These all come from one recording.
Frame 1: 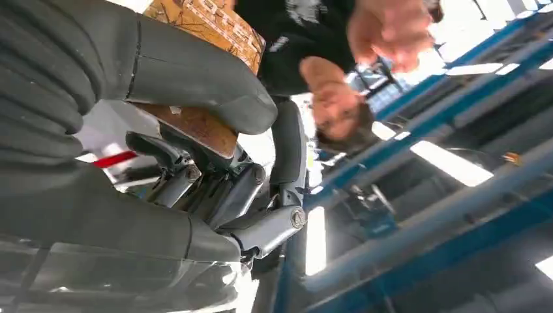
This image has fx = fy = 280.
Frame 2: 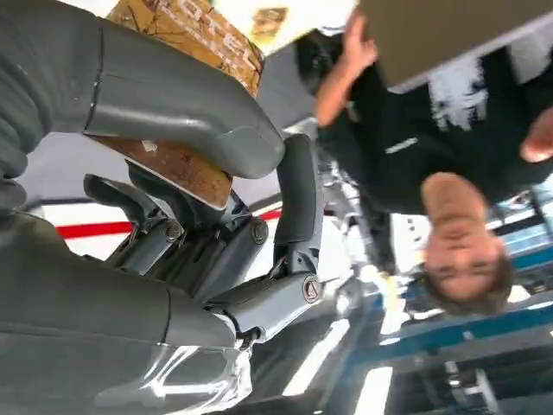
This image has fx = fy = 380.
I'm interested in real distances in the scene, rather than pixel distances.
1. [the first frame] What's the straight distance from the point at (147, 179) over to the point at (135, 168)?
Just about 0.09 m.
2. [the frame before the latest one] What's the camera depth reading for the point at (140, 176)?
Roughly 1.25 m from the viewpoint.
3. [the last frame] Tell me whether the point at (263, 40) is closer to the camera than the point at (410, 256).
yep
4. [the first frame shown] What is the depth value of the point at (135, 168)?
Approximately 1.27 m.
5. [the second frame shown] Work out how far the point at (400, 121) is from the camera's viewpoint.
It's roughly 0.90 m from the lens.
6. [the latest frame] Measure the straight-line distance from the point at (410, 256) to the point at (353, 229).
The distance is about 0.31 m.
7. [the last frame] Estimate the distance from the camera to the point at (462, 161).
That's 0.85 m.
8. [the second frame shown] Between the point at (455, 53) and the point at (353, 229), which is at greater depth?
The point at (353, 229), by depth.
